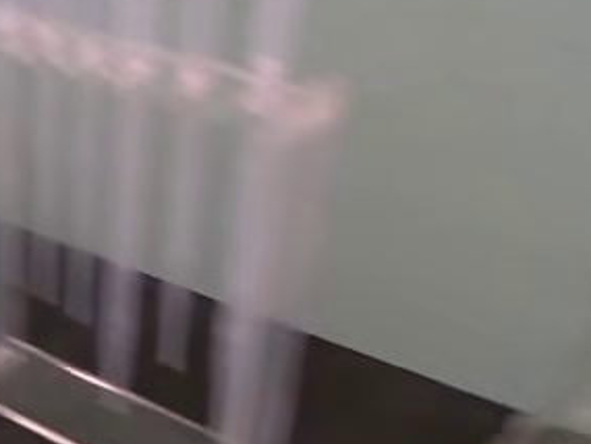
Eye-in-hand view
depth of the spot at 546,386
Use centimetres.

Approx. 72.1 cm

Is the spot at 419,152 more than 200 cm from where the picture was taken? (yes/no)

No

depth from camera for the spot at 494,279
Use centimetres.

Approx. 70.6 cm

